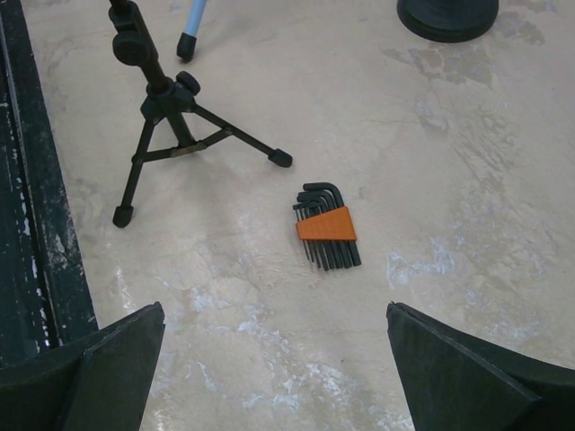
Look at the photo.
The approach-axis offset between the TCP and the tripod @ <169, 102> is 0.205 metres.
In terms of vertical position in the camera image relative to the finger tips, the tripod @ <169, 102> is further up.
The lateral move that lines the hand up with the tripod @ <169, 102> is 0.083 metres left.
